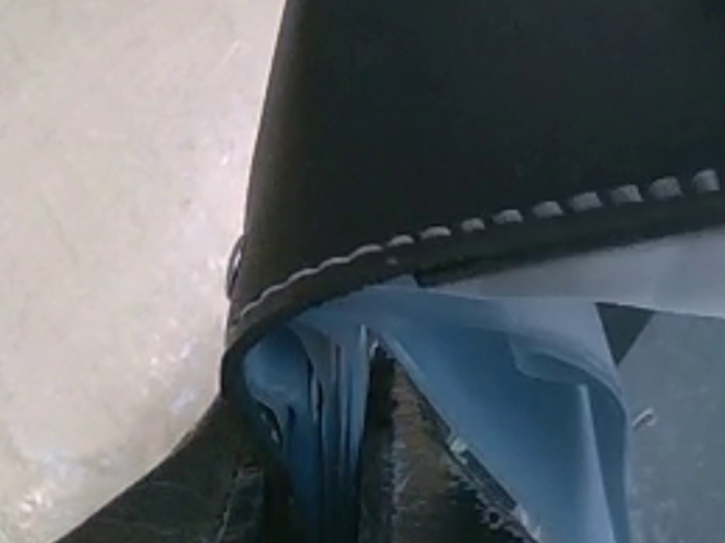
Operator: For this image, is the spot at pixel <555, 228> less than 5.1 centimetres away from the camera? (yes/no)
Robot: No.
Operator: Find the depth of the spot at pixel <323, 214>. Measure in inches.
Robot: Maybe 4 inches.
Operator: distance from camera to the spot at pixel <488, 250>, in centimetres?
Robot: It's 9 centimetres away.
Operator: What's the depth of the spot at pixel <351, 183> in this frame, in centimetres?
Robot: Approximately 10 centimetres.
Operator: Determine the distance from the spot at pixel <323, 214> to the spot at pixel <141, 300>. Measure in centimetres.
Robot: Just about 34 centimetres.
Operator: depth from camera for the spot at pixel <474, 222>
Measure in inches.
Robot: Maybe 4 inches.
